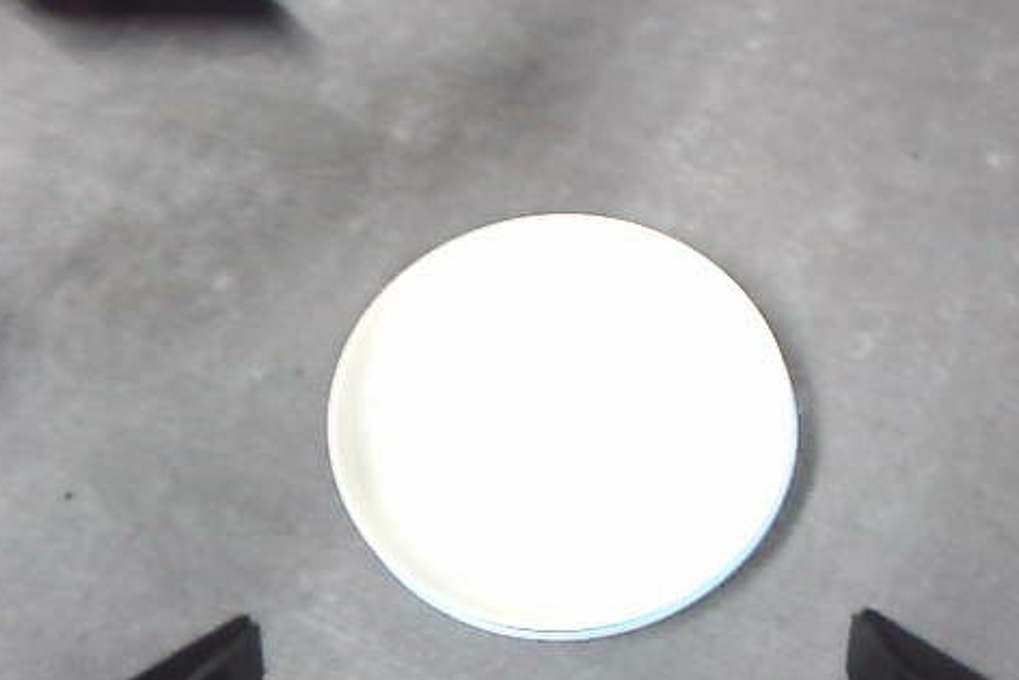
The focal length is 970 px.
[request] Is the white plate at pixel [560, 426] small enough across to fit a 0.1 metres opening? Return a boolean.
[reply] false
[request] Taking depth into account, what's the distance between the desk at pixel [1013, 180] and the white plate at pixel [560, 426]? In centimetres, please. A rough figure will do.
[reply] roughly 27 centimetres
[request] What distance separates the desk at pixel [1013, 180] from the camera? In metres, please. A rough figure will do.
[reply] roughly 0.50 metres
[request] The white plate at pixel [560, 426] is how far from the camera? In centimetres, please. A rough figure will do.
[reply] roughly 45 centimetres
